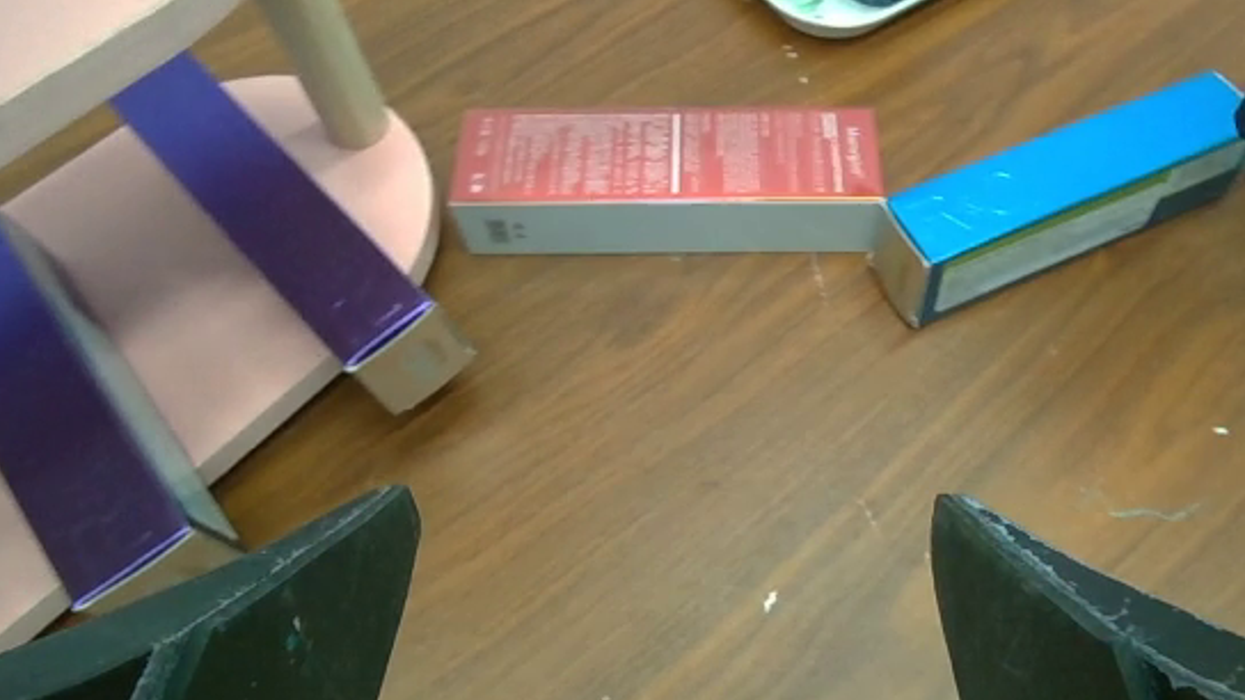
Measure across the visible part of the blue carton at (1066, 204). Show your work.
Real span ~ 5.9 cm
Edge pixels: (1038, 137), (1087, 251)
Apparent span = sqrt((1087 - 1038)**2 + (251 - 137)**2) = 124 px
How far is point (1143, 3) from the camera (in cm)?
51.4
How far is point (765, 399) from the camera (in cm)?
39.6
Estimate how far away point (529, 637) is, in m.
0.348
